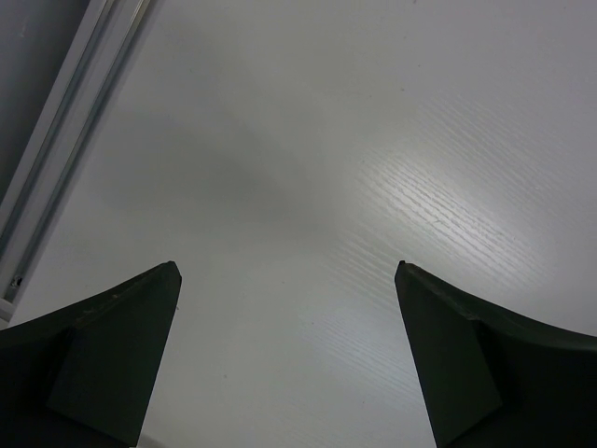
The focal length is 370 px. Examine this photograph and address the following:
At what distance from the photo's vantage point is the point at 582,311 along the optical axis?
276 millimetres

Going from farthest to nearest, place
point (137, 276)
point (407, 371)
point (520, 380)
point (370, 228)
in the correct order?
point (407, 371) → point (370, 228) → point (137, 276) → point (520, 380)

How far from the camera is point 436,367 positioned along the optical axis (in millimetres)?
105

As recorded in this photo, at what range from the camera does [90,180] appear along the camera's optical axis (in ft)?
0.857

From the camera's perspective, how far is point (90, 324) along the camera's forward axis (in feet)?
0.285

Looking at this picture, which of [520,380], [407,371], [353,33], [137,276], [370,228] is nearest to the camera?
[520,380]

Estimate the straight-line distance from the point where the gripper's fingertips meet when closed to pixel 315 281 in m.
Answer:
0.130

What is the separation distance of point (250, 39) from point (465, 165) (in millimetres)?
168

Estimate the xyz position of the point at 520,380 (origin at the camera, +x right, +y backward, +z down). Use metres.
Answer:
(0.039, -0.064, 0.028)

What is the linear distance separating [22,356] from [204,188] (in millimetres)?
201

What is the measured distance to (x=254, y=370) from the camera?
295 millimetres

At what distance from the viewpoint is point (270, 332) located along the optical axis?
0.287m

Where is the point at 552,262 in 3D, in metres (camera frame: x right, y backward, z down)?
(0.185, -0.267, 0.028)

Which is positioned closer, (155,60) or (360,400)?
(155,60)

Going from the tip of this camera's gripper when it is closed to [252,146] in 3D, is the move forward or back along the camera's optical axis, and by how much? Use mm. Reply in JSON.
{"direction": "forward", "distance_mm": 103}

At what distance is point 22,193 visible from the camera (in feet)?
0.918

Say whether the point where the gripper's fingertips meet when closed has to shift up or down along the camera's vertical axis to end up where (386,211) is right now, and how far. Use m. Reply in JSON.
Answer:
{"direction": "up", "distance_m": 0.028}

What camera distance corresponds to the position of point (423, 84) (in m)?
0.240

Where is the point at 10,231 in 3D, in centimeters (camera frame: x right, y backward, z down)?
(-22.9, -28.4, 0.6)

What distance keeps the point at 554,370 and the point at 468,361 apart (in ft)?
0.098

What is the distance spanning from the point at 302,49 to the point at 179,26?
0.267 ft

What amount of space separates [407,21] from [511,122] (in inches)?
3.81

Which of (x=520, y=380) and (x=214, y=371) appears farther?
(x=214, y=371)

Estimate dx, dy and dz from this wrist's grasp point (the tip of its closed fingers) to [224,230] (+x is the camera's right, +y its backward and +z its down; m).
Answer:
(-0.050, -0.118, -0.014)

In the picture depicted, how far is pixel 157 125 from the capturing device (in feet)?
0.823

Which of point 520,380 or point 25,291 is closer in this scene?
point 520,380

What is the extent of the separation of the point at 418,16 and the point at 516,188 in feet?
0.438
